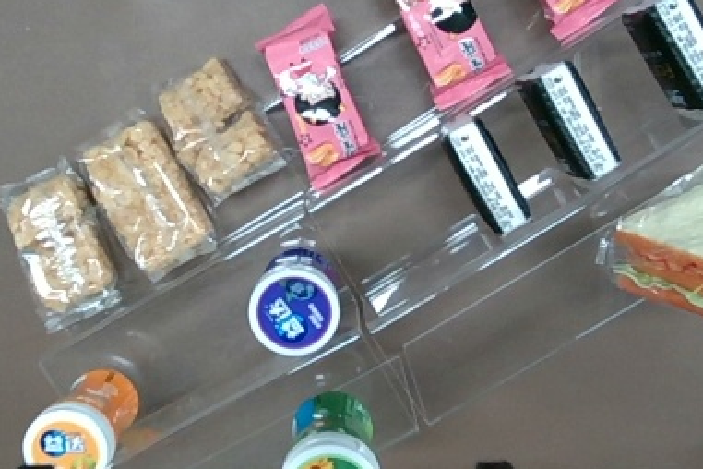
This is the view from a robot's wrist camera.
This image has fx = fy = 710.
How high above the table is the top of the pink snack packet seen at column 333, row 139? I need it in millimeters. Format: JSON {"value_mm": 69}
